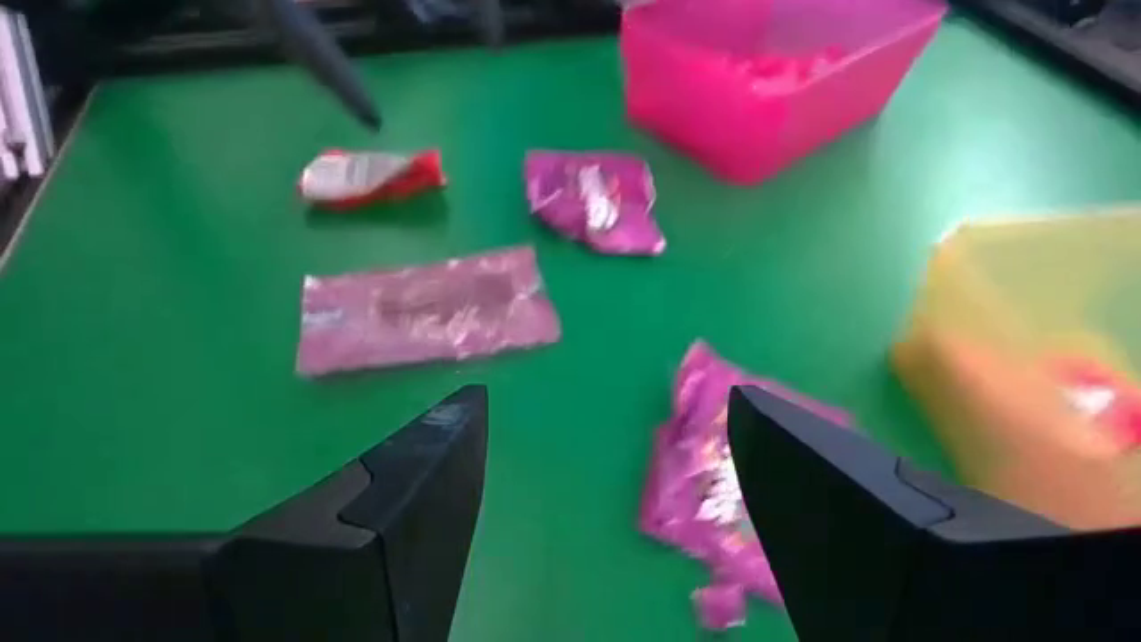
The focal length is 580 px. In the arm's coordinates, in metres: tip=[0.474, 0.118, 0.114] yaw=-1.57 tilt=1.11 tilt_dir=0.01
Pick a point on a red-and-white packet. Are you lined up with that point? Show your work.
Red-and-white packet: at (369, 172)
Spot straight below the gripper: (605, 604)
Error right in the picture ≈ -0.120 m
Error up in the picture ≈ 0.209 m
Picture right, in the arm's axes = (cos(yaw), sin(yaw)) = (cos(-1.57), sin(-1.57)) = (0.001, -1.000)
Picture up, in the arm's axes = (-sin(yaw), cos(yaw)) = (1.000, 0.001)
Move = error right × picture right + error up × picture up = -0.120 × (0.001, -1.000) + 0.209 × (1.000, 0.001) = (0.209, 0.120) m
Goal = tip + move = (0.474, 0.118) + (0.209, 0.120) = (0.683, 0.238) m
Length of the move = √(0.209² + 0.120²) = 0.241 m
Lined up (within 0.02 m)? 0.241 ≥ 0.02, so no
